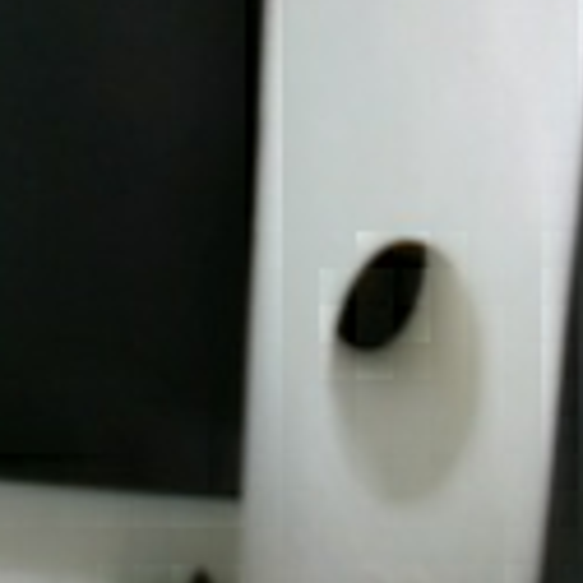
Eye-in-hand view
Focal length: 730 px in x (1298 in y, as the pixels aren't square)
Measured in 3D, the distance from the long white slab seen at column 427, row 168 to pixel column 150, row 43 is 4.7 cm.
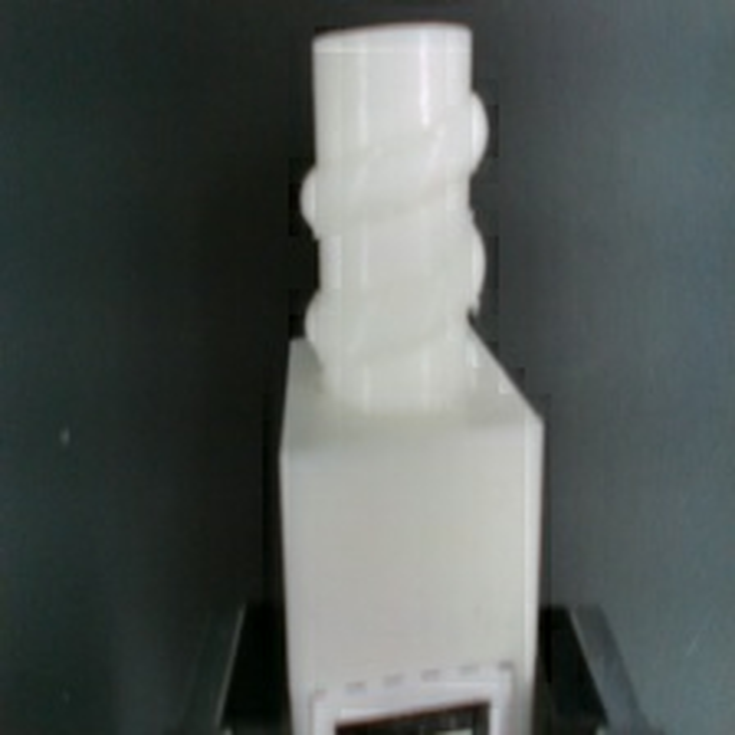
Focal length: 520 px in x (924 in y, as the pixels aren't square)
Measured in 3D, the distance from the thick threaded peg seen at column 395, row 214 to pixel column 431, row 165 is 0.5 cm.
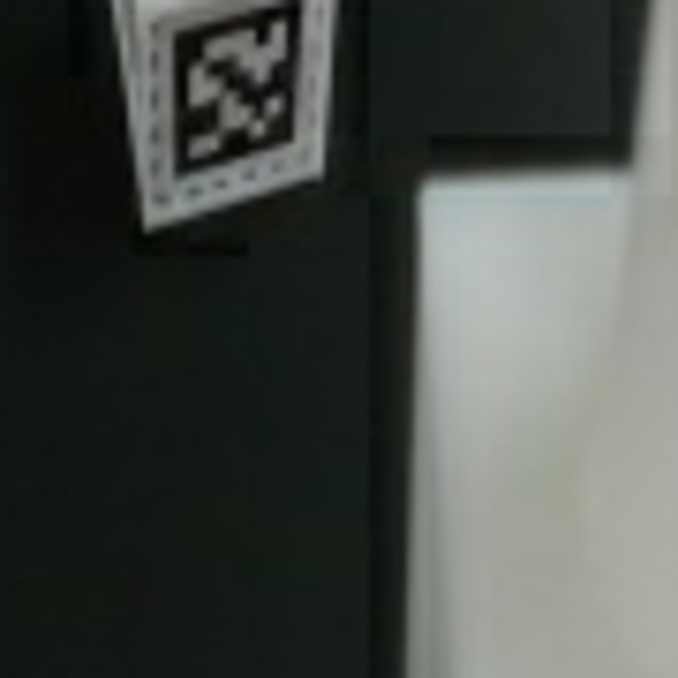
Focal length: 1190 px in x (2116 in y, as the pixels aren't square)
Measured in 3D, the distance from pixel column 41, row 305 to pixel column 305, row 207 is 4.3 cm.
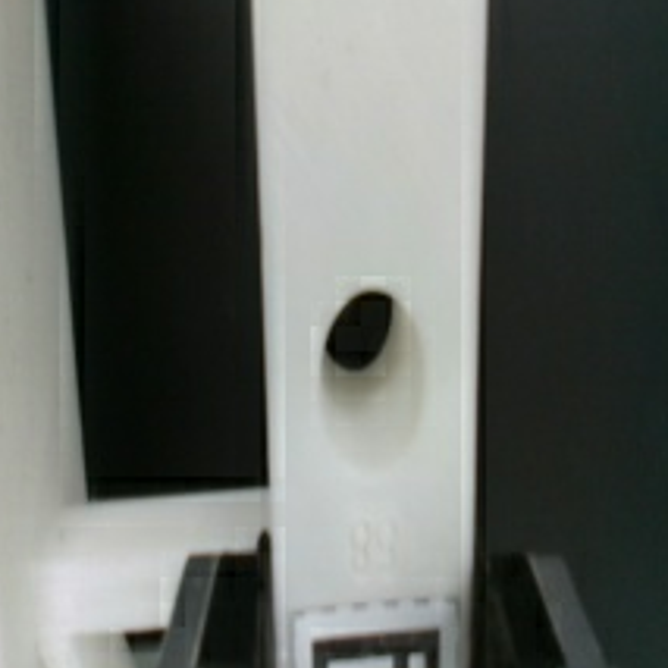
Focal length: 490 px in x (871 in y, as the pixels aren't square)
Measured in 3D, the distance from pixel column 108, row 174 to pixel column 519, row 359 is 12.0 cm.
